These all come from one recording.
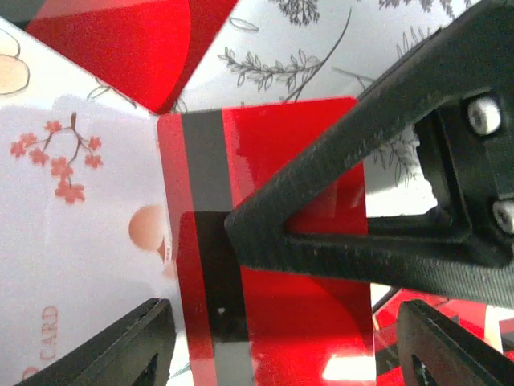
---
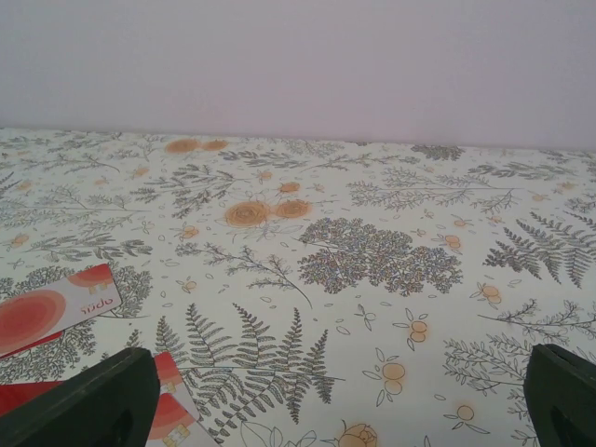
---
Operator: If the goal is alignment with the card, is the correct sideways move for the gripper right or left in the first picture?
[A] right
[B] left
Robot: [B] left
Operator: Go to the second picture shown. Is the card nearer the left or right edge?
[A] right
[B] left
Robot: [B] left
